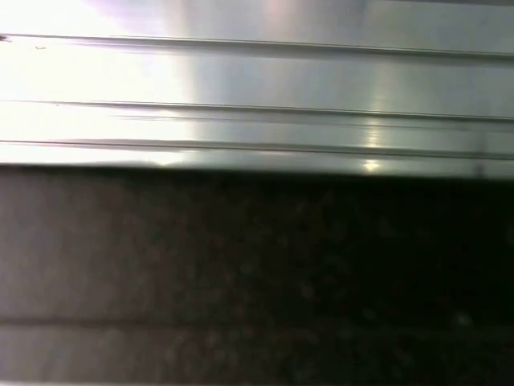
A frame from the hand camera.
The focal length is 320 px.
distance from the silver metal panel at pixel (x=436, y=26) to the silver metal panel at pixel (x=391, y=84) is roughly 43 mm
